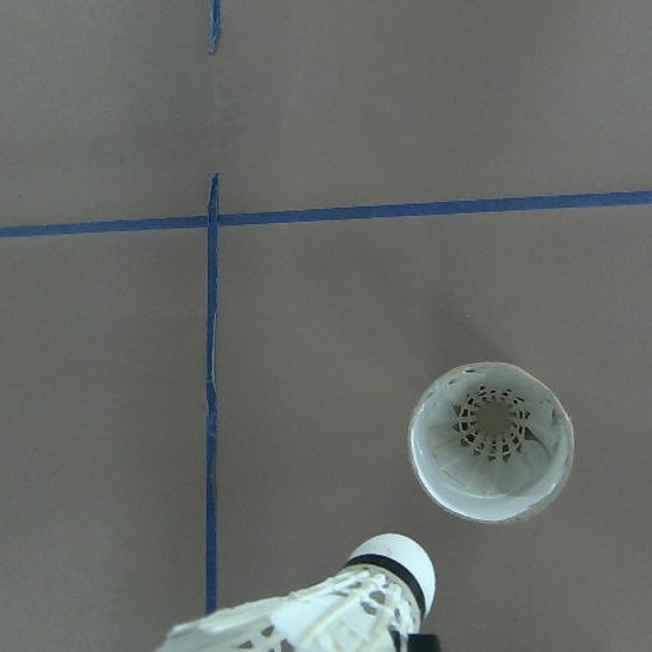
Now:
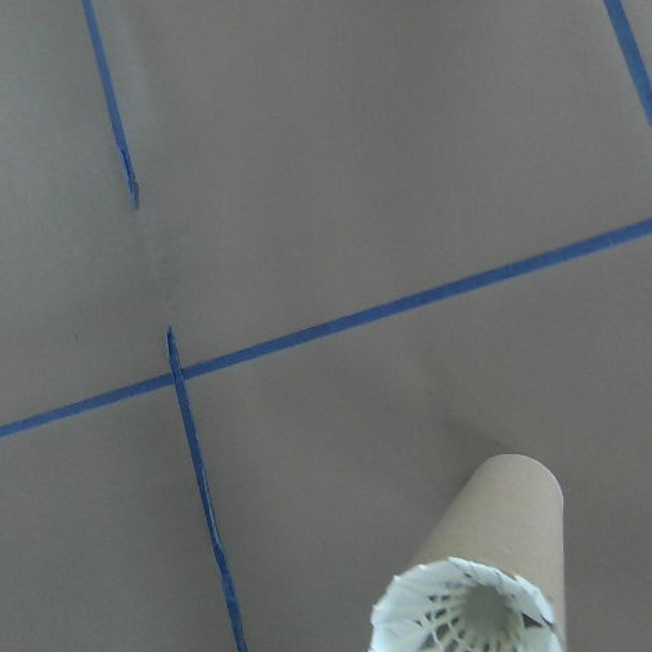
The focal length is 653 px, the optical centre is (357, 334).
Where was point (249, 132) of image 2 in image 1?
out of view
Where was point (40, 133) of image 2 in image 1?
out of view
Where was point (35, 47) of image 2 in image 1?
out of view
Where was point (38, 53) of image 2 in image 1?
out of view
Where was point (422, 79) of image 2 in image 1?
out of view
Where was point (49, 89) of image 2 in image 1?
out of view
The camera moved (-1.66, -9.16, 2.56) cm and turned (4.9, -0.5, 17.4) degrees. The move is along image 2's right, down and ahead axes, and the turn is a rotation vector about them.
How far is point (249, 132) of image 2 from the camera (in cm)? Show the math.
In image 1: out of view, so can't triangulate
Estimated depth ~ 49.1 cm
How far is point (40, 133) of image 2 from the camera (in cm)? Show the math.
In image 1: out of view, so can't triangulate
Estimated depth ~ 54.6 cm
